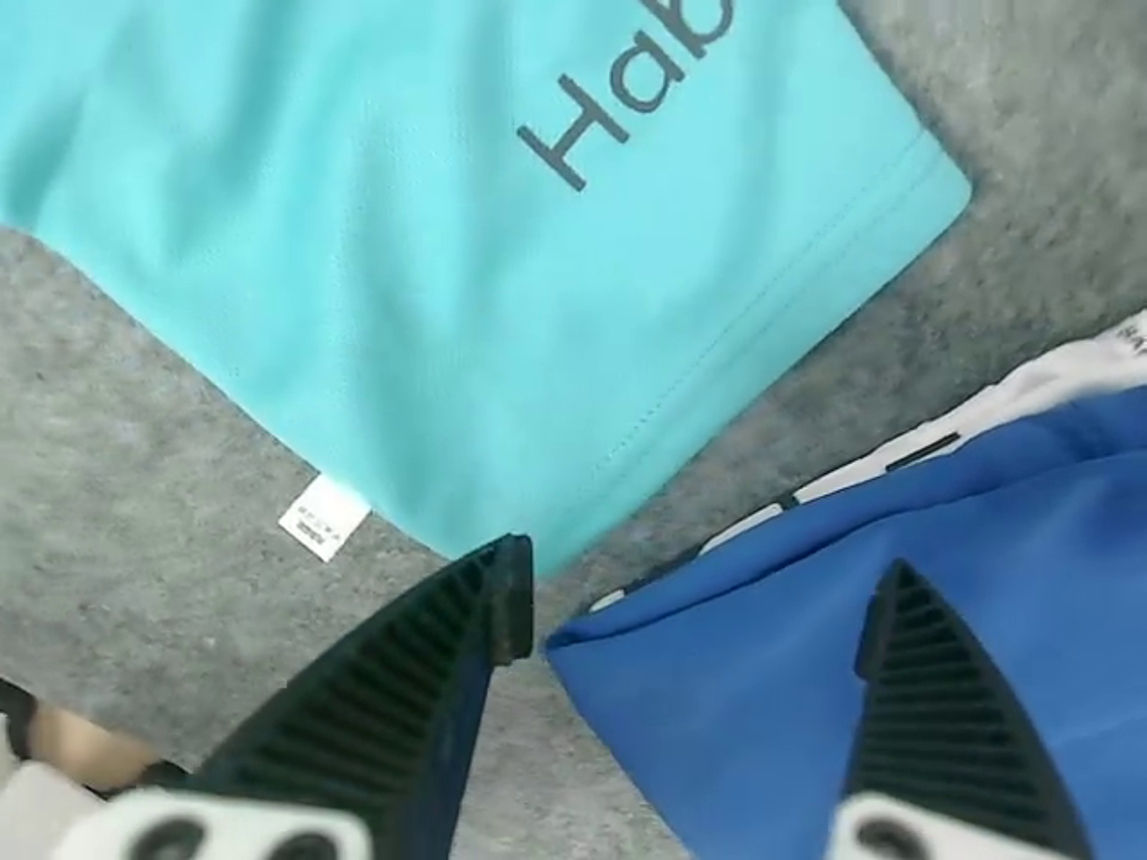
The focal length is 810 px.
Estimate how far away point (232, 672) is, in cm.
22.7
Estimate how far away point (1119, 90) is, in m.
0.183
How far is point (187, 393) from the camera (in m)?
0.197
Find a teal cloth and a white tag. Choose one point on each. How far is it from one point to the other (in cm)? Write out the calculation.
Teal cloth: pixel (499, 335), depth ≈ 19.6 cm
White tag: pixel (328, 511), depth ≈ 21.1 cm
Offset in the image plane ≈ 6.4 cm
Depth offset = 21.1 - 19.6 = 1.5 cm
Straight-line distance = sqrt(offset in the image plane^2 + depth offset^2) = sqrt(6.4^2 + 1.5^2) = 6.6 cm
